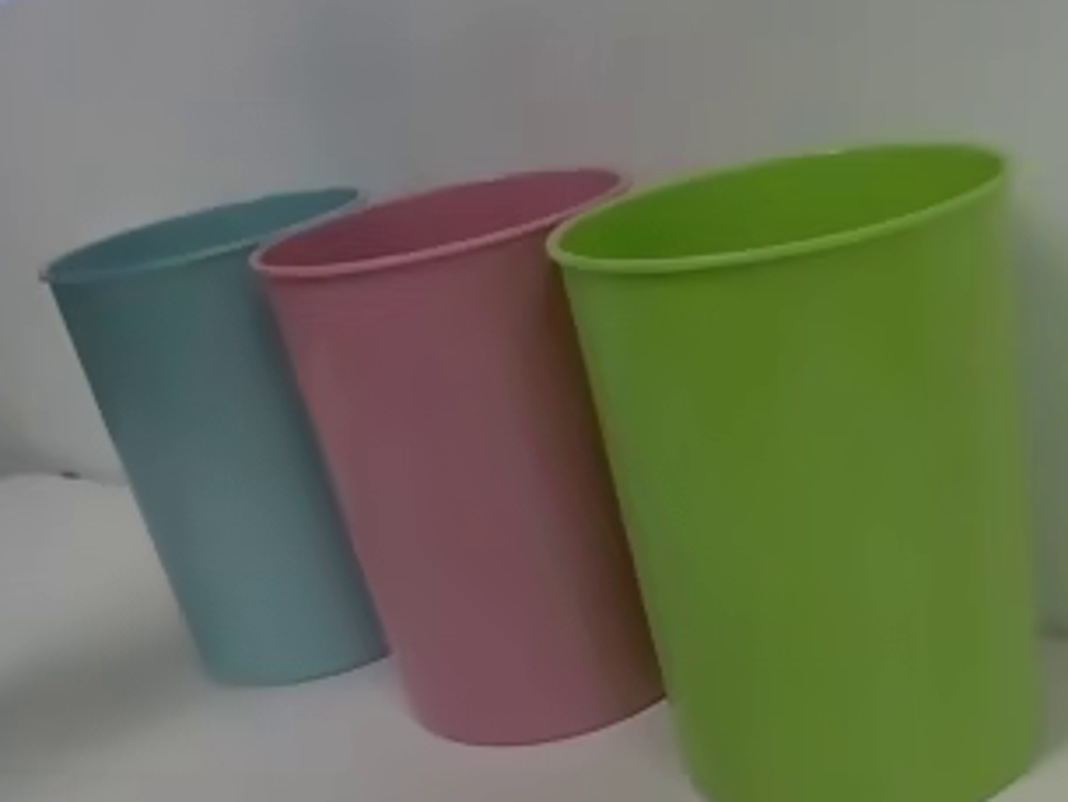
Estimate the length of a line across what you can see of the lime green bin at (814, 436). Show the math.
Physical span ≈ 14.1 cm
Edges: (629, 524), (1021, 468)
Span in the image = √((1021 − 629)² + (524 − 468)²) = 396 px
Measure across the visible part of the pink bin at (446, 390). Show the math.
Physical span ≈ 26.7 cm
Edges: (438, 190), (477, 742)
Span in the image = √((477 − 438)² + (742 − 190)²) = 553 px
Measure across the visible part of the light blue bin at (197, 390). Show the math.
Physical span ≈ 26.1 cm
Edges: (198, 215), (227, 680)
Span in the image = √((227 − 198)² + (680 − 215)²) = 466 px
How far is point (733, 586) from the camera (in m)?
0.482
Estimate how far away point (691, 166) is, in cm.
62.9
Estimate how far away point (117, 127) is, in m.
0.874
